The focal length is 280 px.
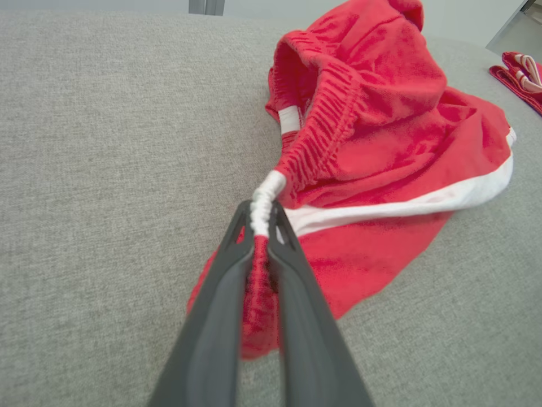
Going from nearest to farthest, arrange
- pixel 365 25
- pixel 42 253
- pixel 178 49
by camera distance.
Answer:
pixel 42 253 < pixel 365 25 < pixel 178 49

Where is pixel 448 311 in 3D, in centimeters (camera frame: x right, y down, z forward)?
(10.1, 6.2, 16.3)

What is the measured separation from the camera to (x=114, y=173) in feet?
0.47

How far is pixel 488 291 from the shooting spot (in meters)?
0.18

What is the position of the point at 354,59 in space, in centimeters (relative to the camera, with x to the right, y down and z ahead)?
(4.1, -7.1, 13.5)

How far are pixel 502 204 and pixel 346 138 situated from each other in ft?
0.62

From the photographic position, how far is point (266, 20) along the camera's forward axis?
32.1cm

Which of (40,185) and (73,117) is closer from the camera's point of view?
(40,185)

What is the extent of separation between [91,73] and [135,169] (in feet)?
0.32

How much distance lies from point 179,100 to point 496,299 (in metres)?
0.24

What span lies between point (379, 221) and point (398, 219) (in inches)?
0.55

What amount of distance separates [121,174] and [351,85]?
12.5 centimetres

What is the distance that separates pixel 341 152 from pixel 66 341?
0.14 meters

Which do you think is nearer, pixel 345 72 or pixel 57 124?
pixel 345 72

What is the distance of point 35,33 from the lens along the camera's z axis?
19.8 cm

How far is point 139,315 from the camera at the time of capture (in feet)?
0.38

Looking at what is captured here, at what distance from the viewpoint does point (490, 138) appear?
206 millimetres

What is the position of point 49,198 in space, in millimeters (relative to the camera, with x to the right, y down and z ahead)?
(-110, -2, 127)

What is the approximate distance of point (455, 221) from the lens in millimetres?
198

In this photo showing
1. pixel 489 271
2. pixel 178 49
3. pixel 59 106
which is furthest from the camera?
pixel 178 49

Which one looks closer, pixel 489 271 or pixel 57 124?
pixel 57 124

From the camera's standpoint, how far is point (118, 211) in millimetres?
134

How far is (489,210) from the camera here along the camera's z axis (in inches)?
8.54
